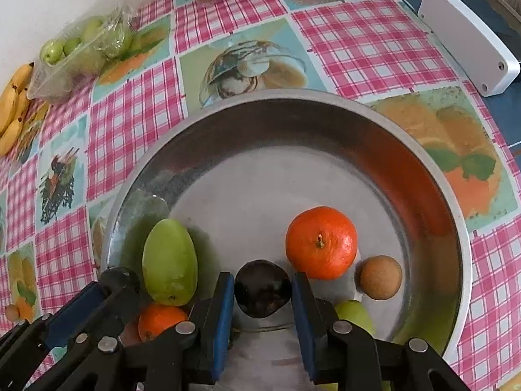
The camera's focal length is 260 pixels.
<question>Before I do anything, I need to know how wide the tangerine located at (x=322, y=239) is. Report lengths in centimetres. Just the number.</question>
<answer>3.8</answer>
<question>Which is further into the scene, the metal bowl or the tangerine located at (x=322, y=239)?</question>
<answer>metal bowl</answer>
